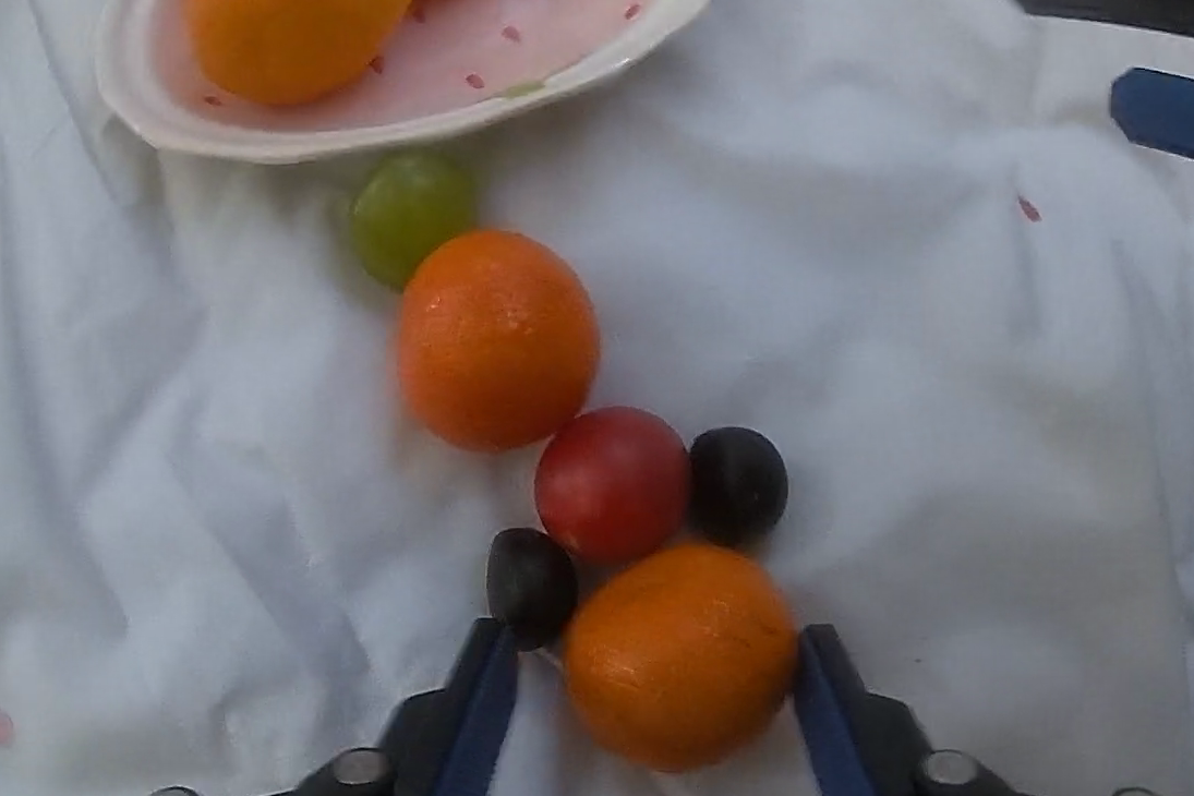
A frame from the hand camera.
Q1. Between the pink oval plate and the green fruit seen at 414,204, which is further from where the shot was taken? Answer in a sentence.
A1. Of the green fruit seen at 414,204 and the pink oval plate, the more remote from the camera is the pink oval plate.

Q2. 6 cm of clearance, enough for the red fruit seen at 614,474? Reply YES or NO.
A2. YES

